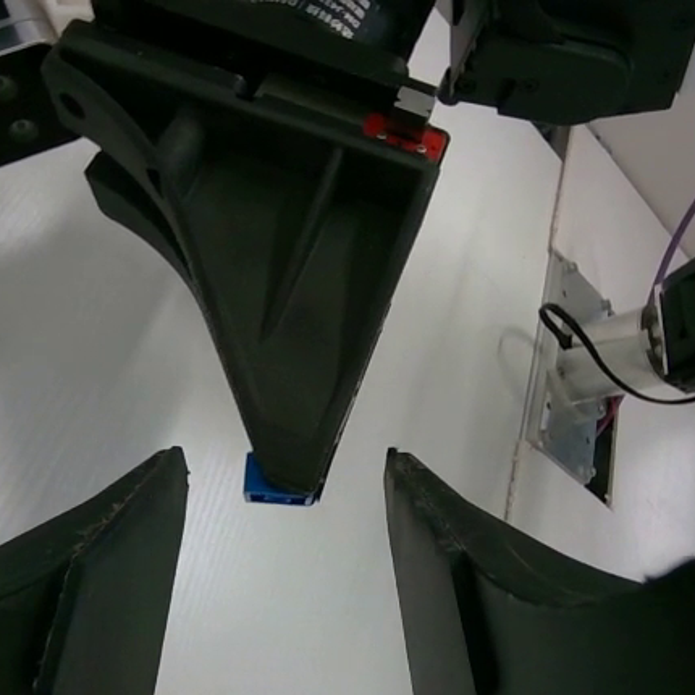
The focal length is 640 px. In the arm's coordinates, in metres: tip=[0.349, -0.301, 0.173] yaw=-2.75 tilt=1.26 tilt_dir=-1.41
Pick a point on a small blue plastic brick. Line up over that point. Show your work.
Small blue plastic brick: at (261, 492)
Going straight down, the gripper lands at: (282, 467)
Gap right in the image ≈ -0.007 m
Gap up in the image ≈ -0.007 m
Image right, in the arm's axes = (cos(yaw), sin(yaw)) = (cos(-2.75), sin(-2.75)) = (-0.924, -0.382)
Image up, in the arm's axes = (-sin(yaw), cos(yaw)) = (0.382, -0.924)
Move = gap right * image right + gap up * image up = -0.007 * (-0.924, -0.382) + (-0.007) * (0.382, -0.924) = (0.004, 0.009) m
Target = tip + move = (0.349, -0.301) + (0.004, 0.009) = (0.353, -0.292) m
Length of the move = sqrt(0.004^2 + 0.009^2) = 0.010 m
Lined up to begin with (within 0.02 m)? 0.010 < 0.02, so yes
